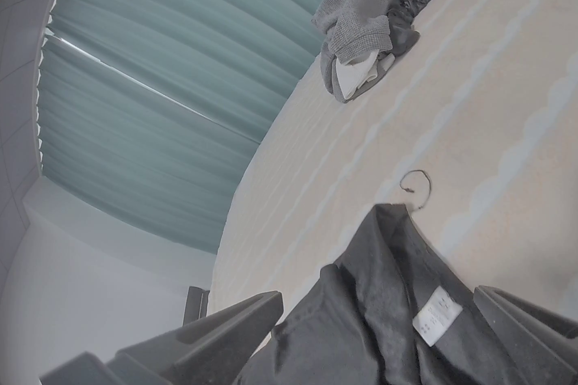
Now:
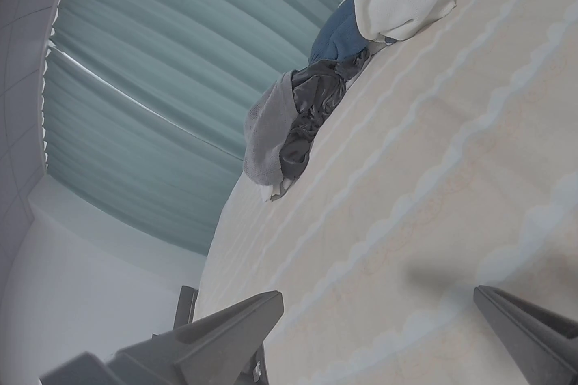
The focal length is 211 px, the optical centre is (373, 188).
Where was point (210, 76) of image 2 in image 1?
[222, 51]
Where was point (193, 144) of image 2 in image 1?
[202, 127]
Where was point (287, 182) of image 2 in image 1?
[389, 59]
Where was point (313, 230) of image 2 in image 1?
[502, 43]
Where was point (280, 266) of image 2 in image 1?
[440, 113]
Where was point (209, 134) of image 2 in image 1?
[219, 114]
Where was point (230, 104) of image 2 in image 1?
[243, 80]
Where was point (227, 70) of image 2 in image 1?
[241, 44]
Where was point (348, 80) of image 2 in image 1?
out of view
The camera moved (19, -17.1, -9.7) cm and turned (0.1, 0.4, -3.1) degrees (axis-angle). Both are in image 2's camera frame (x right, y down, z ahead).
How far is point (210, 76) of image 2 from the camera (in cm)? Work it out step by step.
Match in image 1: (222, 51)
Lens distortion: too large to triangulate
Depth by eye ~ 113.4 cm
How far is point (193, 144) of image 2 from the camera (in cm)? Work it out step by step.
Match in image 1: (202, 127)
Lens distortion: too large to triangulate
Depth by eye ~ 138.0 cm
